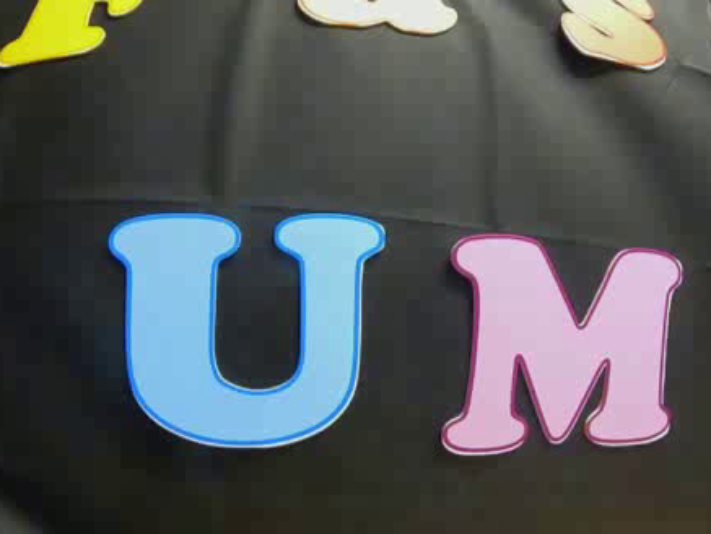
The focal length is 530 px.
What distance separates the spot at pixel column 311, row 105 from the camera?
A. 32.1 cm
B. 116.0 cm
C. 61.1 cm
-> C. 61.1 cm
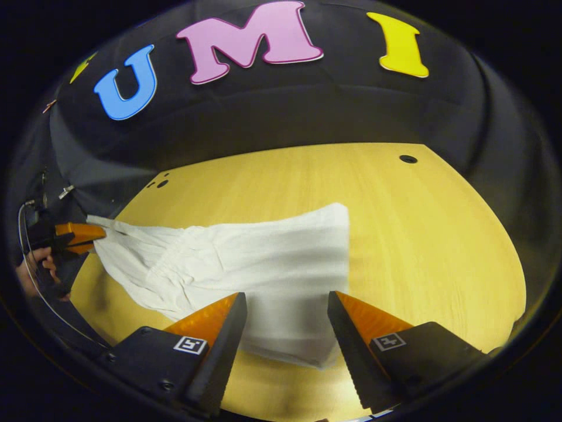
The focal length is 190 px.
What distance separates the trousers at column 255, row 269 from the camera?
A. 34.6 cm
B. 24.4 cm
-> B. 24.4 cm
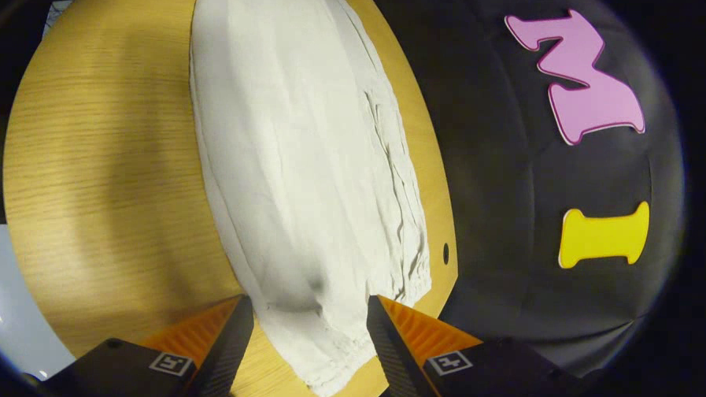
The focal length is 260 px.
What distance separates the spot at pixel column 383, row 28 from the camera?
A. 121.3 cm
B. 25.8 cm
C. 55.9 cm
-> C. 55.9 cm
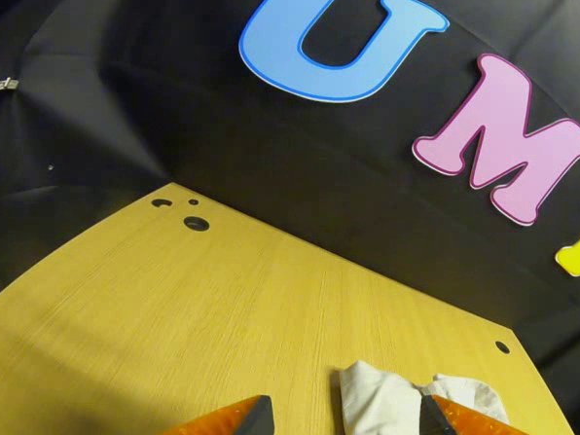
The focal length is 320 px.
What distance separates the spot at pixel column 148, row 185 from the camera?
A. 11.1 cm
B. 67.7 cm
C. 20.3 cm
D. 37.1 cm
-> B. 67.7 cm
